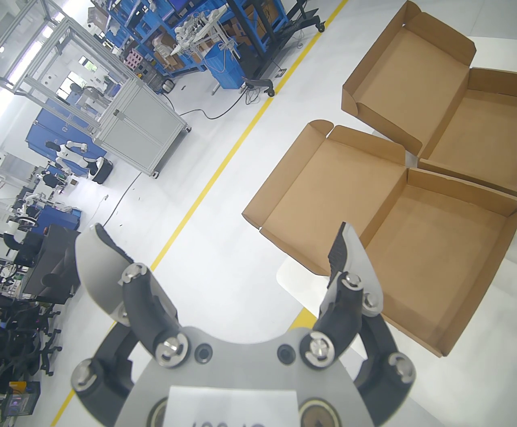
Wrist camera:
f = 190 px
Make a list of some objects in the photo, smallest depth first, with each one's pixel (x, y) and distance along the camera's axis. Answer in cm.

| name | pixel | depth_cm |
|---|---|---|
| open brown cardboard box | [435, 244] | 38.4 |
| blue plastic bin | [224, 67] | 213.2 |
| black desk | [59, 241] | 244.2 |
| blue storage shelf | [150, 22] | 266.1 |
| cardboard box | [167, 39] | 309.8 |
| white wheeled robot | [99, 169] | 385.6 |
| blue cabinet | [47, 126] | 385.8 |

